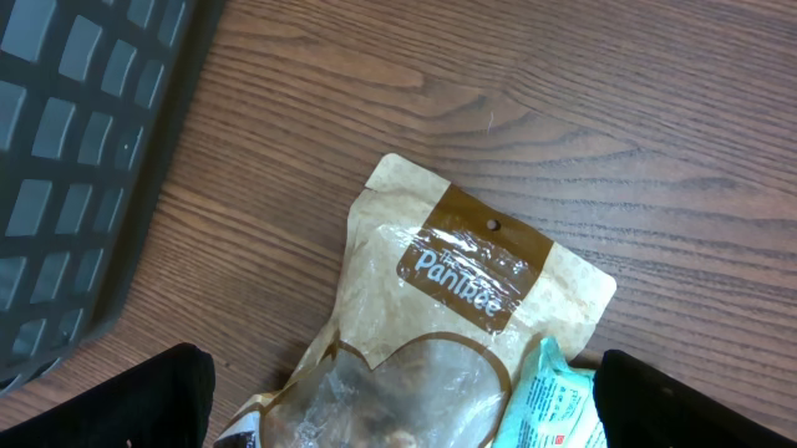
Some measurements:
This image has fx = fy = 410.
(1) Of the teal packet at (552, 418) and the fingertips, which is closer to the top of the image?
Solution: The fingertips.
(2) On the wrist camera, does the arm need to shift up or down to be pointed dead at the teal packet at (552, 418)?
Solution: Down.
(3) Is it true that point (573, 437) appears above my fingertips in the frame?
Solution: No.
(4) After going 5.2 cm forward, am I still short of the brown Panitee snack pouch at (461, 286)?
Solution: Yes.
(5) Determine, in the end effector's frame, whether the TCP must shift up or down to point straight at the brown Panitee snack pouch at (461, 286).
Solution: Down.
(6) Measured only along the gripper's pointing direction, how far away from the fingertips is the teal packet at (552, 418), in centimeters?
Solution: About 7.0 cm.
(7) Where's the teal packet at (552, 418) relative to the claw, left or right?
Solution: Right.
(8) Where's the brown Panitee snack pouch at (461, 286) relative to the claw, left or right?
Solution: Right.
